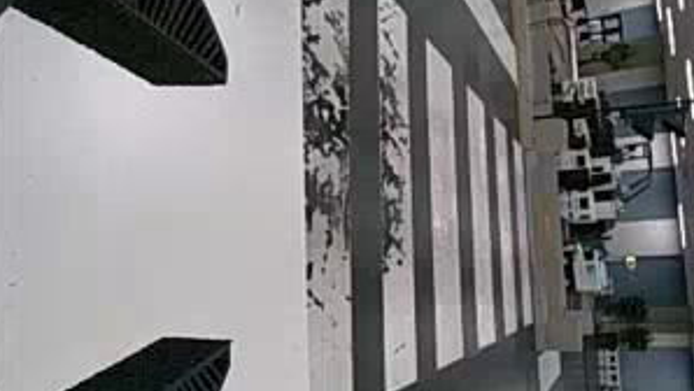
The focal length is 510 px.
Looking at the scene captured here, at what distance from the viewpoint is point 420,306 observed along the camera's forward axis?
297.9cm

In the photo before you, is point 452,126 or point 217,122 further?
point 452,126

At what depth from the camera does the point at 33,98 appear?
1.493 ft

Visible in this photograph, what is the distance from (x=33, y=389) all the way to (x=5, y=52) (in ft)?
0.882

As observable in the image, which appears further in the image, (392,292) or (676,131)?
(676,131)

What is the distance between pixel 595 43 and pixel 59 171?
15059 millimetres

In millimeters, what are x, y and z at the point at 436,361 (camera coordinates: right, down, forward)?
(574, 1062, 3144)

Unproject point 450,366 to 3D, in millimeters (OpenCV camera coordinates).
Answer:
(703, 1160, 3327)

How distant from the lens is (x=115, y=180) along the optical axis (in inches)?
20.06

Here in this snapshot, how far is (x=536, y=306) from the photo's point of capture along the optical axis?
20.200 feet

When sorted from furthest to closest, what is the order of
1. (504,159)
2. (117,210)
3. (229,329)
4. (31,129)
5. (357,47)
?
(504,159)
(357,47)
(229,329)
(117,210)
(31,129)

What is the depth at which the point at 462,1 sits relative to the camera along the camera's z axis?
4.409 meters

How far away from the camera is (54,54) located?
0.473 meters

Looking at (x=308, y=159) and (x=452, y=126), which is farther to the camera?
(x=452, y=126)

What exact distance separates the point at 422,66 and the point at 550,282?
4.190 m

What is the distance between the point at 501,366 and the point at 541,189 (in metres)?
3.140

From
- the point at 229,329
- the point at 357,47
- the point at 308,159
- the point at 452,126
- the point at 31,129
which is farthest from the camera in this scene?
the point at 452,126

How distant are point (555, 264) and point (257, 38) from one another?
21.557 ft

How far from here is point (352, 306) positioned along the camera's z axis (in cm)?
232.3

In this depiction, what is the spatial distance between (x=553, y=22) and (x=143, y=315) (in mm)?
7282

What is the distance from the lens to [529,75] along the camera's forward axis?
647.3 cm

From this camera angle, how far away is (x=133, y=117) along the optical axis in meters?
0.534

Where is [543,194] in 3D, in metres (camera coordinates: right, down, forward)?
(2.768, -0.017, 6.823)
